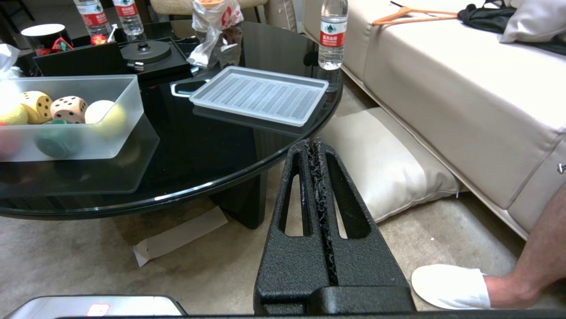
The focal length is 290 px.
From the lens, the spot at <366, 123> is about 104 cm away.
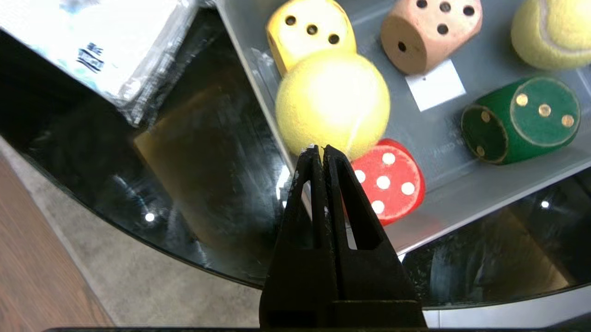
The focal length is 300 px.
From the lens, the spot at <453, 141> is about 23 cm away.
